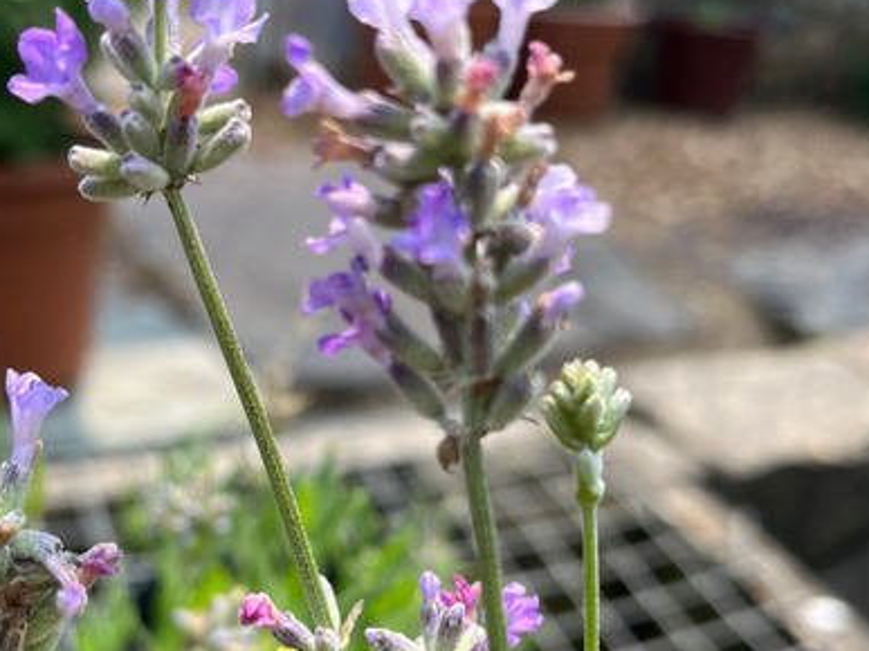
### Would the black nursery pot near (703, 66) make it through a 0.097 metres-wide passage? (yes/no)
no

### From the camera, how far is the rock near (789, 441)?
1.65 metres

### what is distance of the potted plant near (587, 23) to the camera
2.98 metres

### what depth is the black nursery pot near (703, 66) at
3.24 metres

